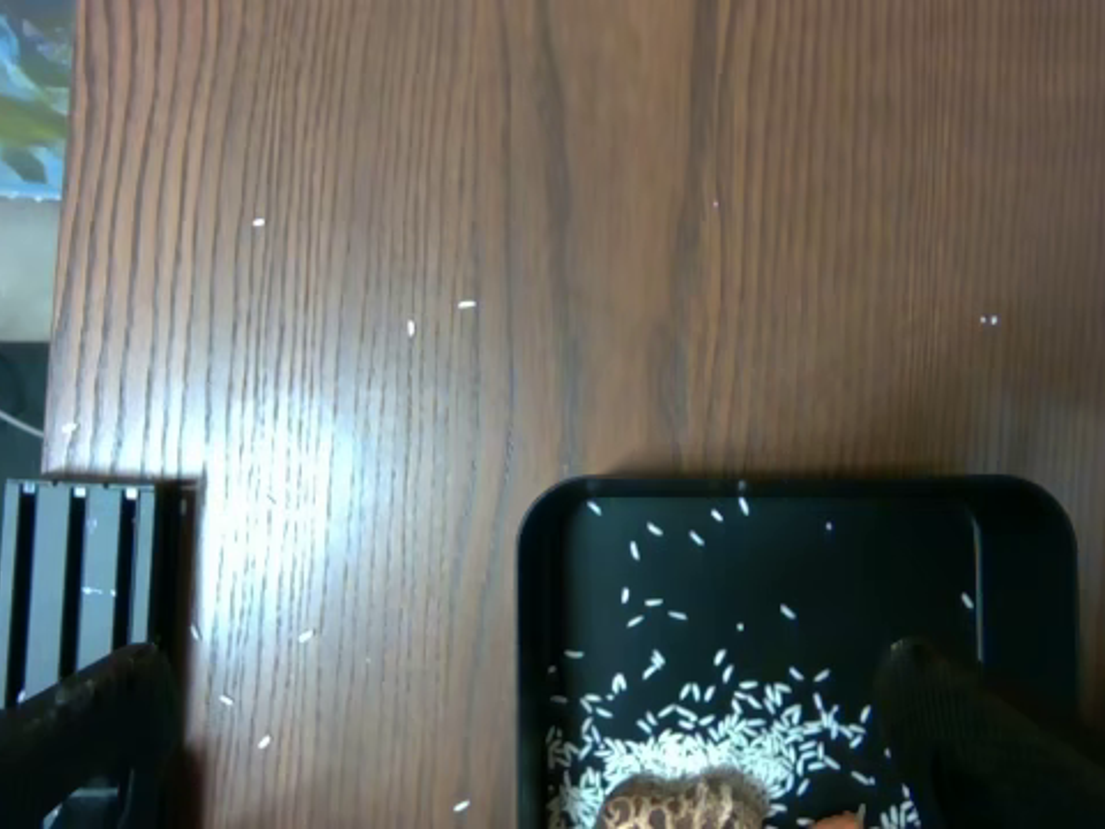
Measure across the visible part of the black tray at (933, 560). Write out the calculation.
Real size: about 18.9 cm
Edges: (518, 653), (1075, 650)
Size in the image = sqrt((1075 - 518)^2 + (653 - 650)^2) = 557 px
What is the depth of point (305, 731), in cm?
29.4
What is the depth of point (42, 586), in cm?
28.1
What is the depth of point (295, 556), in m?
0.30
